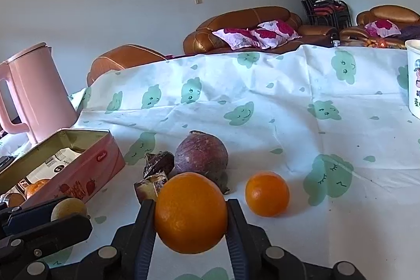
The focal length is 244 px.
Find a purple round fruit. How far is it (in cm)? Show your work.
Pixel: (200, 156)
Opposite edges: (176, 151), (227, 166)
Size in pixels = √((227 − 176)² + (166 − 151)²) = 53 px
Actual size ≈ 4.8 cm
Distance = focal length × actual size ÷ size in pixels = 244 × 4.8 ÷ 53 = 22.1 cm
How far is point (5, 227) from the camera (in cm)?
12.8
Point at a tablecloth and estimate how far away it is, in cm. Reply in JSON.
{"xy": [363, 147], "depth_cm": 20.9}
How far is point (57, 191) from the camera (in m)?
0.23
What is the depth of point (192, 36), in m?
2.64
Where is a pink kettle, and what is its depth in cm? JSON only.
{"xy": [27, 93], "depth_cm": 44.9}
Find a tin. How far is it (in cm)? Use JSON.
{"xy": [91, 166], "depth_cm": 26.3}
